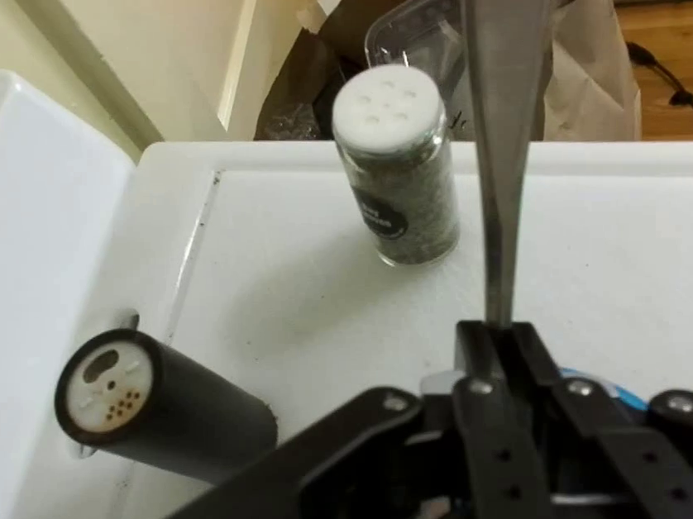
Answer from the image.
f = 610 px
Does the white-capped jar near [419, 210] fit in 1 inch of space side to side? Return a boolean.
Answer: False
